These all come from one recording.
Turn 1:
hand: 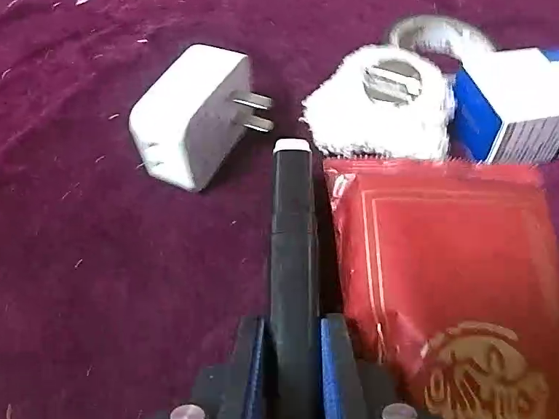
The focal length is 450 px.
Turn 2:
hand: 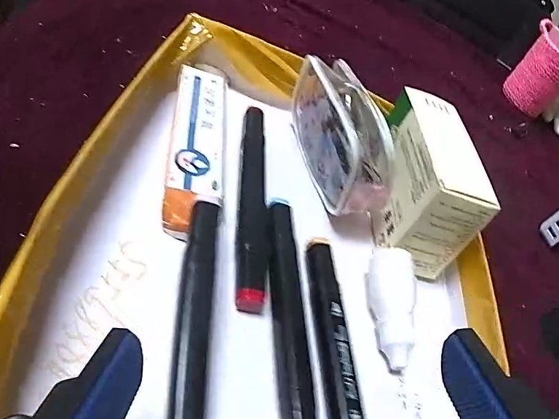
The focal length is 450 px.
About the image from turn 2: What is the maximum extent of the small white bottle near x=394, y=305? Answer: Roughly 65 millimetres.
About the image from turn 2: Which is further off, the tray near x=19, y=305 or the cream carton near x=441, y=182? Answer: The cream carton.
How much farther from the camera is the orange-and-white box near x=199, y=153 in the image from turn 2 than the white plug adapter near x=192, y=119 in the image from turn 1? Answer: 81 millimetres.
